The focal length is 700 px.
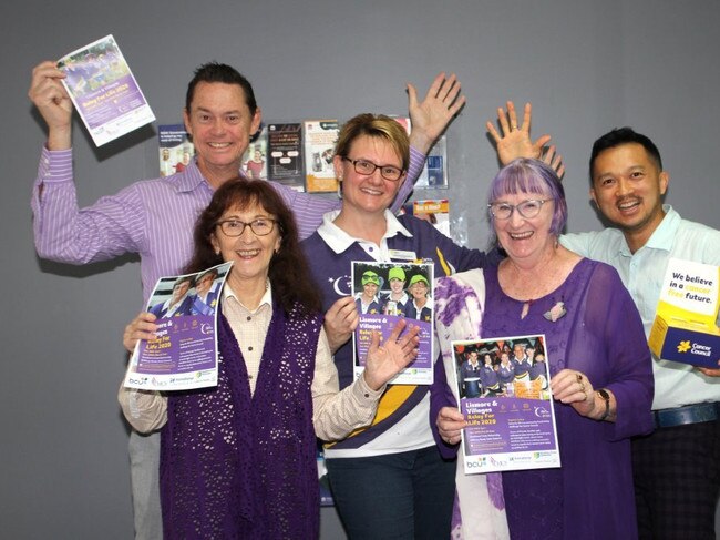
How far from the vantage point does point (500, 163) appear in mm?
3908

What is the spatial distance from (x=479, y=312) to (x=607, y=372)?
0.47 m

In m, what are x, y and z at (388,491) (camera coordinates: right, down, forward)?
(0.10, 0.81, 2.57)

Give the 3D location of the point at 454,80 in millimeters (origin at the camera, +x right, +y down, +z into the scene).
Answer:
(519, -1038, 3850)

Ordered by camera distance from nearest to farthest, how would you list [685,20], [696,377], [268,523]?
[268,523], [696,377], [685,20]

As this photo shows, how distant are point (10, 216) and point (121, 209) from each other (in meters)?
1.39

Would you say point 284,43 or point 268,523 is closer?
point 268,523

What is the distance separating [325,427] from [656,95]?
8.96 feet

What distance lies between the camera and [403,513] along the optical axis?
2.59m

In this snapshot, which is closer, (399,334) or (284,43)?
(399,334)

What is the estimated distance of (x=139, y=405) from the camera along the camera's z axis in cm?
227

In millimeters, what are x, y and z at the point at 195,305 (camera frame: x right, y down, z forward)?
(-531, 114, 2268)

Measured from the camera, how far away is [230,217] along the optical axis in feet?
8.02

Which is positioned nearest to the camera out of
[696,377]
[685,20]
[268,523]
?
[268,523]

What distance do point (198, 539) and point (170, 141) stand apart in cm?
235

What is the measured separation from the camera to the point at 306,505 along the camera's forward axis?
7.75 feet

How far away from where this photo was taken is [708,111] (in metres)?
3.86

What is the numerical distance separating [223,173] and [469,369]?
146 centimetres

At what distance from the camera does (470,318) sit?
2488 millimetres

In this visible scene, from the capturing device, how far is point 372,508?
254 centimetres

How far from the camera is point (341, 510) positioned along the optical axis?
2629mm

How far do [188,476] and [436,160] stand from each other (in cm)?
228

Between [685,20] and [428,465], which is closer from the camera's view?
[428,465]
